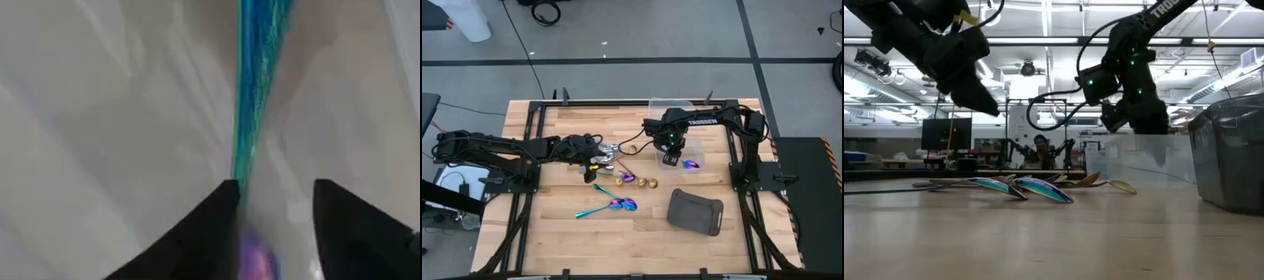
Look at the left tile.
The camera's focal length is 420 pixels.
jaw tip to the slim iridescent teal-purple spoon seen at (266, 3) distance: 5.0cm
